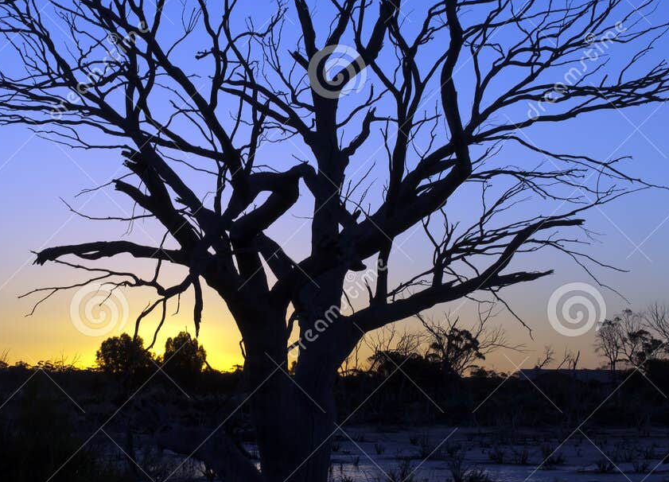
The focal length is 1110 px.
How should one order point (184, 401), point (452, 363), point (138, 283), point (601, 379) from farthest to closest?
point (601, 379), point (184, 401), point (452, 363), point (138, 283)

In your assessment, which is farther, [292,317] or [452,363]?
[452,363]

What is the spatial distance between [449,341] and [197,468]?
25.6ft

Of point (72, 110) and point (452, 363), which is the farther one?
point (452, 363)

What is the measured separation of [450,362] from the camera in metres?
14.3

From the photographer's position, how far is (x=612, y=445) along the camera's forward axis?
26.7 m

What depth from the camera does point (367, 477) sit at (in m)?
18.6

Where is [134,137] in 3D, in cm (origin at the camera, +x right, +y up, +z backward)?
(-173, 90, -947)

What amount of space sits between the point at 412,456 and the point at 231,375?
12.7m

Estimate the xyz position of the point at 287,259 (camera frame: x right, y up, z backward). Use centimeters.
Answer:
(-42, -17, -988)

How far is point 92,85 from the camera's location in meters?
9.46

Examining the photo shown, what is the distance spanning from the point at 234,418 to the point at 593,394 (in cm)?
2733

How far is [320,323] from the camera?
30.6ft

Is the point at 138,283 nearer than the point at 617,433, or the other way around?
the point at 138,283

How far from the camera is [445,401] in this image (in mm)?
36417

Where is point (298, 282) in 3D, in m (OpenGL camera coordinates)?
(-0.31, -0.36, -9.49)

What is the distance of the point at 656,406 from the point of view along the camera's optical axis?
3639 centimetres

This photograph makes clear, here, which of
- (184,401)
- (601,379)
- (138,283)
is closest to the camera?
(138,283)

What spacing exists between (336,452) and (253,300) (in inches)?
575

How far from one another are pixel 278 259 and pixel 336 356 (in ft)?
3.38

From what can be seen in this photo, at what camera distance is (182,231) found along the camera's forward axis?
958 centimetres

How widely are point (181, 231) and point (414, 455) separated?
14.3 meters

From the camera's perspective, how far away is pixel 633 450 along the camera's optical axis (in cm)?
2472
